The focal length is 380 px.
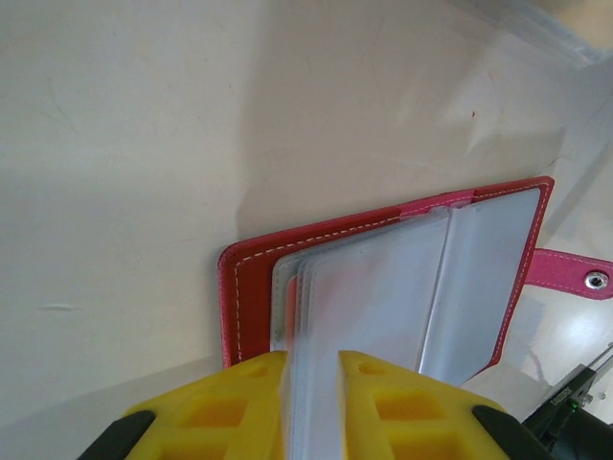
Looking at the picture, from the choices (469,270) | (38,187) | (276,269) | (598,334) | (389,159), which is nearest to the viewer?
(38,187)

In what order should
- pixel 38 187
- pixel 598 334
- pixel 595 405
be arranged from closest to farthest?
pixel 38 187
pixel 598 334
pixel 595 405

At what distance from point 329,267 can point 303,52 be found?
0.051 metres

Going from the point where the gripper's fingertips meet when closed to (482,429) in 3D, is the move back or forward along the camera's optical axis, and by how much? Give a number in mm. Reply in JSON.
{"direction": "back", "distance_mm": 36}

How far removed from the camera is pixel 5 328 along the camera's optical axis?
0.065 meters

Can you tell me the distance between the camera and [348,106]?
0.308 ft

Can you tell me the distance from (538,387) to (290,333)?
328mm

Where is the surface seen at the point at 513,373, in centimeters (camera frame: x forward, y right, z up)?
(26.3, 14.6, -10.1)

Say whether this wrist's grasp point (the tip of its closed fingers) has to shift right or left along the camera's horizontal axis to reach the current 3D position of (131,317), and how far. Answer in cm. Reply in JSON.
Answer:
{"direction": "left", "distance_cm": 3.8}

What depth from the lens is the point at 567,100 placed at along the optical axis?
0.542 ft

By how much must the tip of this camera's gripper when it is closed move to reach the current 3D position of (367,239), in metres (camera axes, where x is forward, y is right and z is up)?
(0.011, 0.015, 0.032)

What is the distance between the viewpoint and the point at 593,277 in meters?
0.185

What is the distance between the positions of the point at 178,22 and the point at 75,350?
0.065 meters

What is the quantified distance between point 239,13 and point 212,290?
0.193 ft

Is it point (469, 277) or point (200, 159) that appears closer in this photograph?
point (200, 159)

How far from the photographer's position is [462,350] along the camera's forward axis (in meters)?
0.170

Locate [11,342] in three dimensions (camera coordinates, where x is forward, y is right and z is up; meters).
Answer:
(0.067, -0.053, -0.020)

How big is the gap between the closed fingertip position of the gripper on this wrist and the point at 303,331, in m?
0.010

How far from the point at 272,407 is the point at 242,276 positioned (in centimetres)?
3.0

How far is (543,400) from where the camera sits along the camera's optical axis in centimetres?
35.9

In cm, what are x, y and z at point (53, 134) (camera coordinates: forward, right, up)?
(6.0, -4.1, 1.5)

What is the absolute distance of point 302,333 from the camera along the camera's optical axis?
0.327ft

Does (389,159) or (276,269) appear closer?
(276,269)

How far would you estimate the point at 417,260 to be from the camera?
122 mm

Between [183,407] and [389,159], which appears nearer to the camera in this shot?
[183,407]

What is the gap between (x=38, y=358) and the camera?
0.070 meters
